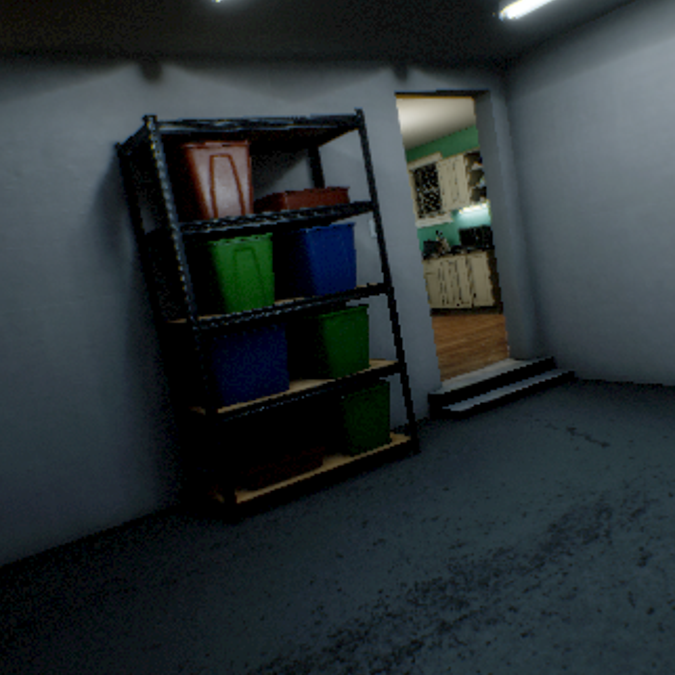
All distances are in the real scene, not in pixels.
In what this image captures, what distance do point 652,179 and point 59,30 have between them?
3476 millimetres

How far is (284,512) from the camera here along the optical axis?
11.2 ft

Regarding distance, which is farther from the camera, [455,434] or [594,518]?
[455,434]

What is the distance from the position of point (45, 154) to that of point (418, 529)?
2621 mm

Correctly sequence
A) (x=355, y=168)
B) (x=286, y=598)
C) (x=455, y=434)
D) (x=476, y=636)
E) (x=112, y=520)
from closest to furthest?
1. (x=476, y=636)
2. (x=286, y=598)
3. (x=112, y=520)
4. (x=455, y=434)
5. (x=355, y=168)

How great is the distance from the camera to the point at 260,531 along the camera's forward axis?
10.6 feet

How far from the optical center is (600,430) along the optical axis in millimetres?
3722

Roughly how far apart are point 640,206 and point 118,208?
3233mm

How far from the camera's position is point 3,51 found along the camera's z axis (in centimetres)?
343

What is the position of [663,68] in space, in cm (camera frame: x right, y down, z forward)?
(201, -165, 398)

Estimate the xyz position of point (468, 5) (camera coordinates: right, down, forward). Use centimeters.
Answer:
(75, -185, 371)

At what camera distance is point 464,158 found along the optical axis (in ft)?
29.0

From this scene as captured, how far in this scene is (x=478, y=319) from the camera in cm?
842

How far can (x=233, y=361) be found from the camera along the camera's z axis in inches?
138

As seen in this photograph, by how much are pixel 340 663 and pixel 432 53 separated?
3.90 meters

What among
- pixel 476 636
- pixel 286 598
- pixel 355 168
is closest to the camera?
pixel 476 636

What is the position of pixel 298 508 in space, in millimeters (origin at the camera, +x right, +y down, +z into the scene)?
(-182, 875, 3441)

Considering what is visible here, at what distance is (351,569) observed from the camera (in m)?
2.65

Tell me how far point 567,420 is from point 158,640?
268 centimetres

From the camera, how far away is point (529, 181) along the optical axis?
16.7 ft

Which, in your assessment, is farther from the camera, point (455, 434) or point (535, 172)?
point (535, 172)

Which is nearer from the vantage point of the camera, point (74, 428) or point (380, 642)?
point (380, 642)

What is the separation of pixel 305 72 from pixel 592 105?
1948 millimetres
